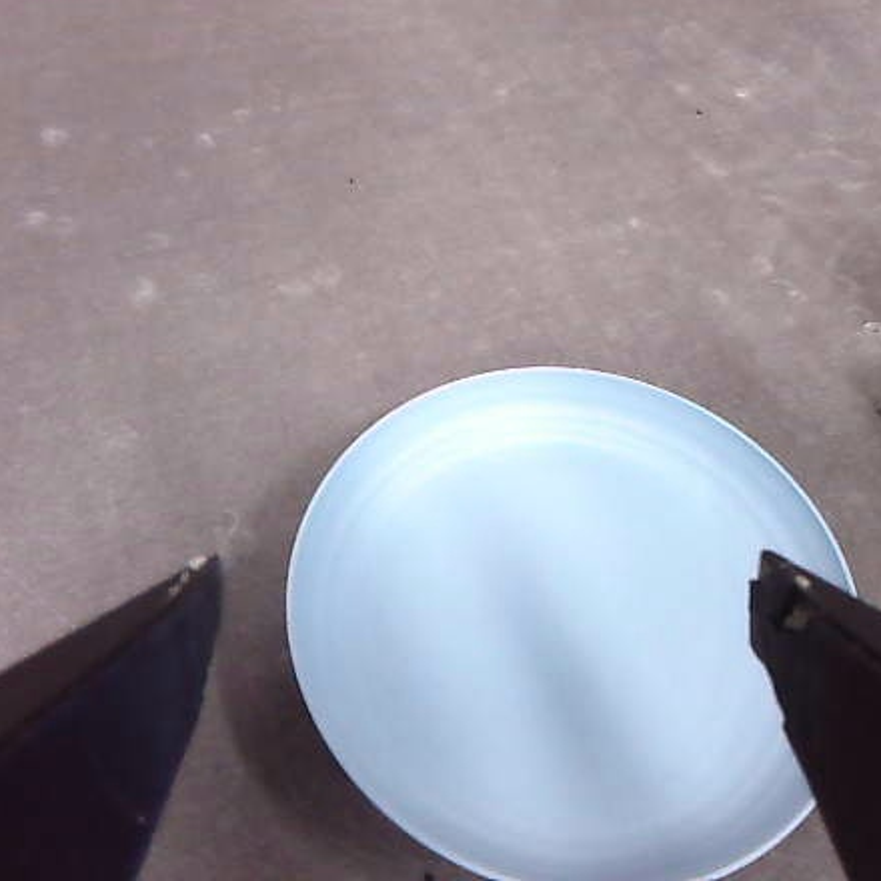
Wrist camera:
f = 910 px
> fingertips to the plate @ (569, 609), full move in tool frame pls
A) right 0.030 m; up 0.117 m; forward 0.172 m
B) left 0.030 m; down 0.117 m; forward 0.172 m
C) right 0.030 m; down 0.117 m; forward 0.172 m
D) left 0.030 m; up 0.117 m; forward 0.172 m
C
